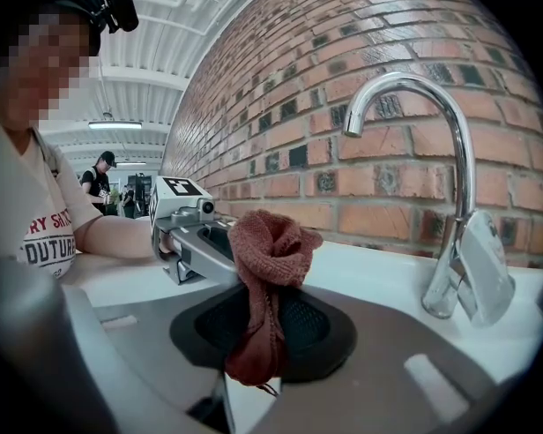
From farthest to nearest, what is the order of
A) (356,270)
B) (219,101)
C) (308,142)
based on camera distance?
1. (219,101)
2. (308,142)
3. (356,270)

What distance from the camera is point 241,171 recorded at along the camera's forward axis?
40.1 cm

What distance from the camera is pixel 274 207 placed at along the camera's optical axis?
32.4 centimetres

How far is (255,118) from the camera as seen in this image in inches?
13.37

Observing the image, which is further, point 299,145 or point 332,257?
point 299,145

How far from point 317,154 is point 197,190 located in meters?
0.224

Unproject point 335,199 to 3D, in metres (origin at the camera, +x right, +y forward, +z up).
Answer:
(0.114, 0.223, 0.030)

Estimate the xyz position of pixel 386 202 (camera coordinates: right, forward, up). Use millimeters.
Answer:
(175, 166, 22)

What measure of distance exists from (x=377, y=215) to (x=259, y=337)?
22.1 centimetres

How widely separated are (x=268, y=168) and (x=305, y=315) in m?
0.316

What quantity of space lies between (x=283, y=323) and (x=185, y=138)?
4.550ft

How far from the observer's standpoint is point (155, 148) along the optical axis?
2587 mm

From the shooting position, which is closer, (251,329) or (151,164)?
(251,329)

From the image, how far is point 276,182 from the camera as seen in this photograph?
313 mm

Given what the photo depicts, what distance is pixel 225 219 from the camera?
0.502 meters

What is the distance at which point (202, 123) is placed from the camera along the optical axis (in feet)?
2.111

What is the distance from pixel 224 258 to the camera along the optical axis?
11.9cm

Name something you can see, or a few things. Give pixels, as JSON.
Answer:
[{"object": "cloth", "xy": [268, 253]}, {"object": "faucet", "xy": [466, 179]}]
